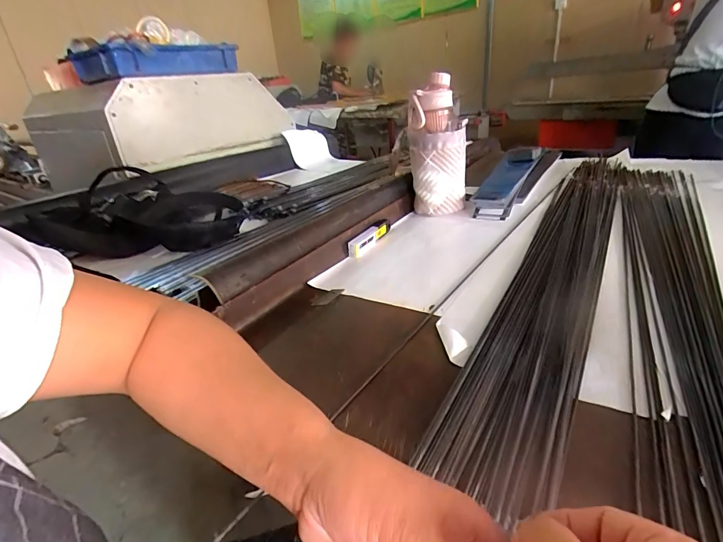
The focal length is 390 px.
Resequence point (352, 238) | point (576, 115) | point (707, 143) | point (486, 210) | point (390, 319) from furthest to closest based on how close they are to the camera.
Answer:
point (576, 115)
point (707, 143)
point (486, 210)
point (352, 238)
point (390, 319)

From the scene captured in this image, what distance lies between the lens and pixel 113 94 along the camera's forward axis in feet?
3.516

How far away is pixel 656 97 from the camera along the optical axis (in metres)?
1.513

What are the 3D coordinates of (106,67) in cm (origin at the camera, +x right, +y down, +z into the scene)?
(-71.6, -57.1, 108.7)

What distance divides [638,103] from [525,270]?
65.77 inches

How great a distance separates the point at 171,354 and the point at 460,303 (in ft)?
1.050

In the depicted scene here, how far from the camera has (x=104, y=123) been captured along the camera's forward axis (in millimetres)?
1082

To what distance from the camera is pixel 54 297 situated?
0.226 meters

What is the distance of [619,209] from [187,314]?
2.487 feet

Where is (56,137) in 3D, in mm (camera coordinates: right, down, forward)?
(-1177, -516, 1497)

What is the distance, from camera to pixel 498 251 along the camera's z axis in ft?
1.935

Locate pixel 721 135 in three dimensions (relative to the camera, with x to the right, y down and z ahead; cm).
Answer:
(131.2, -49.4, 141.1)

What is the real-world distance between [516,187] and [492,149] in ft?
1.230

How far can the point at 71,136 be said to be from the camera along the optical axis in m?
1.161

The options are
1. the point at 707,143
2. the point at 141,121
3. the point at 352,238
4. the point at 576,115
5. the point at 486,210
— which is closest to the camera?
the point at 352,238

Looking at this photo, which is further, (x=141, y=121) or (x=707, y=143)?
(x=707, y=143)

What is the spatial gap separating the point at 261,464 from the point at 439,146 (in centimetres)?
59.3

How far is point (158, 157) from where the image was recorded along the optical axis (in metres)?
1.182

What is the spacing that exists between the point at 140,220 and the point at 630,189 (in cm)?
96.2

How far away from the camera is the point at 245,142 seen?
54.08 inches

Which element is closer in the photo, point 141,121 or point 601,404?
point 601,404

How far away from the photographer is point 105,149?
1.134 meters

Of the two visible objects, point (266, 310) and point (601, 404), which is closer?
point (601, 404)
